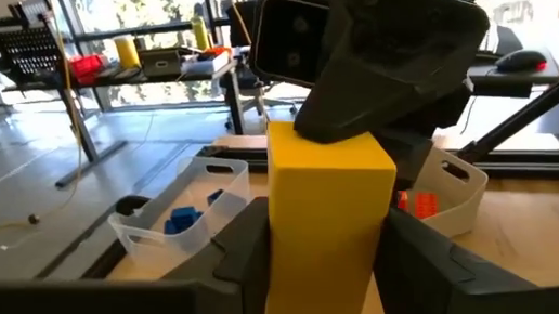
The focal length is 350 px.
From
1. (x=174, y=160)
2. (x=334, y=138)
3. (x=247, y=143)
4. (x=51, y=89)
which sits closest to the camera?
(x=334, y=138)

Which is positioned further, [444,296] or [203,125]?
[203,125]

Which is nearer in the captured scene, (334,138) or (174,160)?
(334,138)

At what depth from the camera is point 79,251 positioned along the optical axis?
2.00m

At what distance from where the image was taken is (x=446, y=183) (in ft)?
1.75

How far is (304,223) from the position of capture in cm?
8.6

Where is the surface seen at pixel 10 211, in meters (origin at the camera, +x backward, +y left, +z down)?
(-2.497, 1.901, 0.387)

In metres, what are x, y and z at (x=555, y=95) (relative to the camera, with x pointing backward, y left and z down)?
(-0.521, -0.424, -0.094)

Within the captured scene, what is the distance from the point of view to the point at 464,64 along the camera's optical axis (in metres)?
0.14

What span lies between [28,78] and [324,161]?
2.67 meters

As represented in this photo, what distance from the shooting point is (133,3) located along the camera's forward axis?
3.52m

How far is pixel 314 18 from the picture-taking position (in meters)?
0.20

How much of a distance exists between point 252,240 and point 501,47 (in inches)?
46.60

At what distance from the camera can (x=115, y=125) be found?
3.87 meters

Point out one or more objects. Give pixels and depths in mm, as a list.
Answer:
- yellow block (325, 232): 87 mm

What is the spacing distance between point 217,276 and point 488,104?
1065 mm

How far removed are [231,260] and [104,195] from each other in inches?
109.90

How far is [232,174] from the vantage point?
65.2cm
